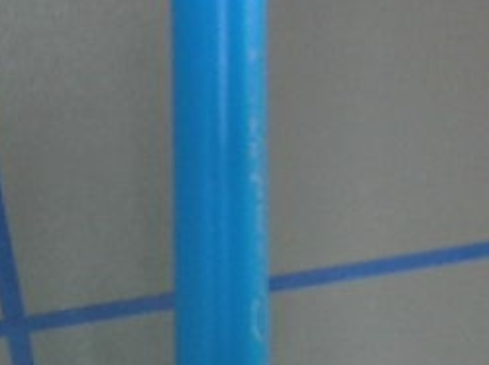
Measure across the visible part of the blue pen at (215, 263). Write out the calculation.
Physical size ≈ 1.3 cm
Endpoints: (176, 264), (266, 263)
Apparent size = √((266 - 176)² + (264 - 263)²) = 90 px
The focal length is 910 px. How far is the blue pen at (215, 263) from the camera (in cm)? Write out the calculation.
Depth = focal length · physical size / apparent size = 910 · 1.3 / 90 = 13.1 cm
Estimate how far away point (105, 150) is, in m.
0.376
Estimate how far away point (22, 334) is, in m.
0.430
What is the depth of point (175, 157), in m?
0.132
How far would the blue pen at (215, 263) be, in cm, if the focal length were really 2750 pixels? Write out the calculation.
Depth = focal length · physical size / apparent size = 2750 · 1.3 / 90 = 39.7 cm
